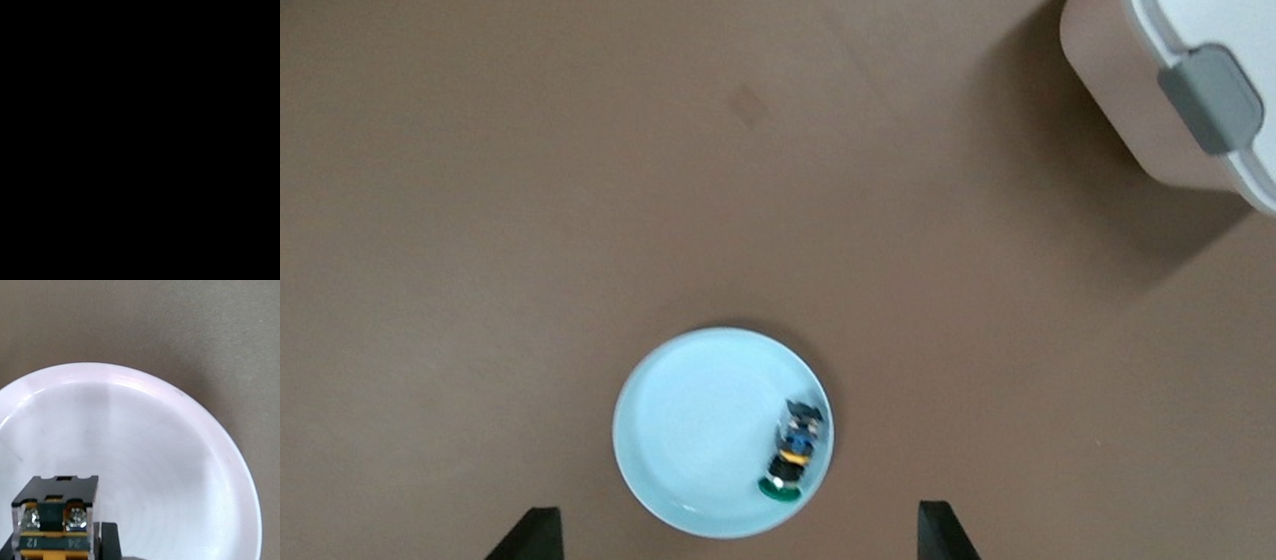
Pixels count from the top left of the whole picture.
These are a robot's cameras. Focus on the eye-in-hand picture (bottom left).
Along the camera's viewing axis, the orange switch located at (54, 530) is 11.8cm out.
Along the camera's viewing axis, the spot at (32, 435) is 20.0cm out.
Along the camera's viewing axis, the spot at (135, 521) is 20.4cm out.
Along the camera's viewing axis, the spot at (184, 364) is 19.6cm out.
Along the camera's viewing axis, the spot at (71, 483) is 14.0cm out.
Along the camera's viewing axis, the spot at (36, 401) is 19.4cm out.
